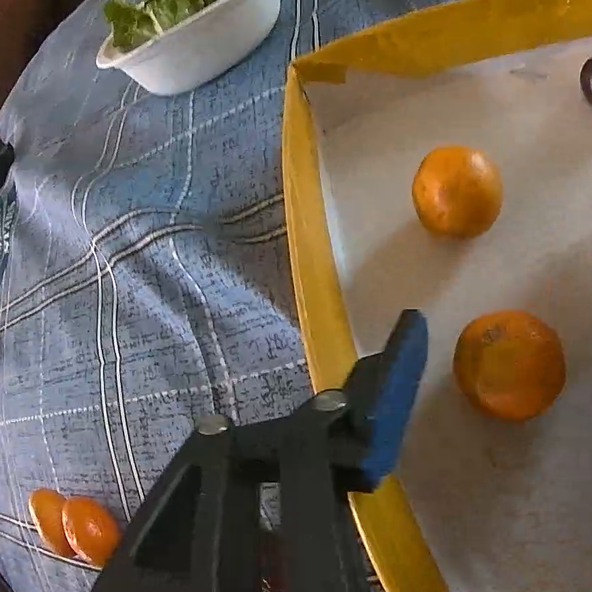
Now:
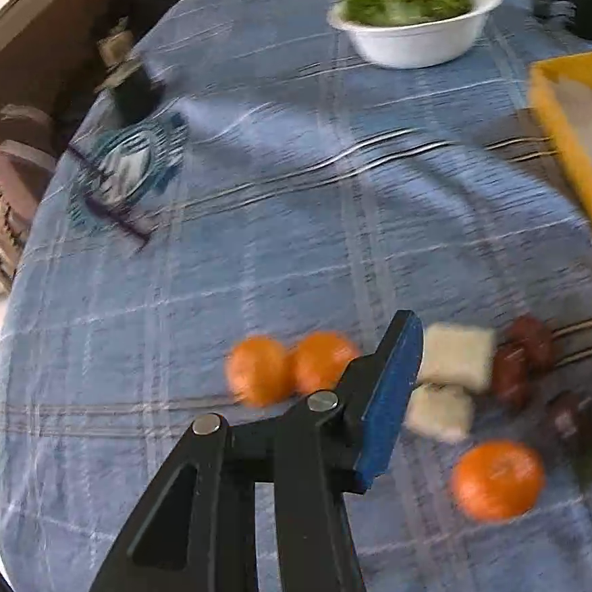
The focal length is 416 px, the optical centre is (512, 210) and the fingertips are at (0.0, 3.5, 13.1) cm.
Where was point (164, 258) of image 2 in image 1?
[1, 370]
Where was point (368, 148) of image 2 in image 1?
[104, 240]
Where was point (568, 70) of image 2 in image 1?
[363, 55]
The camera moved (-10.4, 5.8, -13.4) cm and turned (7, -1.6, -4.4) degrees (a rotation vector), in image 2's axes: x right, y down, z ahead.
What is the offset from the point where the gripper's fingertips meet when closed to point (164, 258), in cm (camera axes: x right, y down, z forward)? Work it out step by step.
Match in image 1: (1, 370)
Lens distortion: too large to triangulate
Depth ≈ 21.5 cm
Right of the camera ≈ -24.6 cm
Down from the camera ≈ 3.4 cm
Offset = (right, down, depth) - fingertips = (-24.6, 3.4, 21.5) - (0.0, 3.5, 13.1) = (-24.6, -0.1, 8.4) cm
Between the fingers? no
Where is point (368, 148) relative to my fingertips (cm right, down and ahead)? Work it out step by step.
Match in image 1: (104, 240)
Lens distortion: too large to triangulate
Depth ≈ 26.6 cm
Right of the camera ≈ -9.7 cm
Down from the camera ≈ -4.2 cm
Offset = (right, down, depth) - fingertips = (-9.7, -4.2, 26.6) - (0.0, 3.5, 13.1) = (-9.7, -7.7, 13.5) cm
Between the fingers? no
